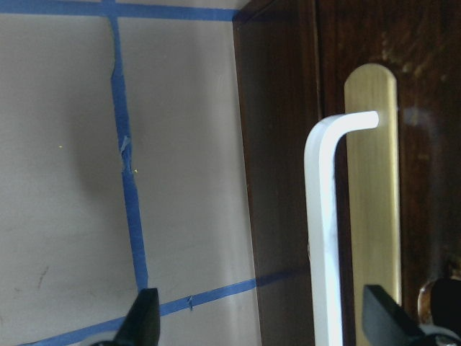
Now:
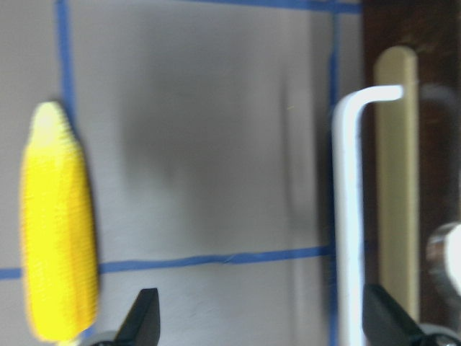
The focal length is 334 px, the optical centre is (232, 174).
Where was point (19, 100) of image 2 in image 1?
out of view
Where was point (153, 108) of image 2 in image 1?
out of view
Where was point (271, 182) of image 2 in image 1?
[49, 244]
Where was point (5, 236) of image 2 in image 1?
out of view
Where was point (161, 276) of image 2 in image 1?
out of view
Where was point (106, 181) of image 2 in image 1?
out of view
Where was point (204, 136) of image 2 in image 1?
out of view
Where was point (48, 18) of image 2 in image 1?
out of view
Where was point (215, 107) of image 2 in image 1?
out of view
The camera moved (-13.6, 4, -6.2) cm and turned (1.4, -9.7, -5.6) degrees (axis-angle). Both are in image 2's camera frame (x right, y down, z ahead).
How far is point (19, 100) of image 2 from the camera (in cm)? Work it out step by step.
In image 1: out of view, so can't triangulate
Estimated depth ≈ 27.7 cm
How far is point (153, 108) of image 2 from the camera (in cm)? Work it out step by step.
In image 1: out of view, so can't triangulate
Estimated depth ≈ 30.0 cm
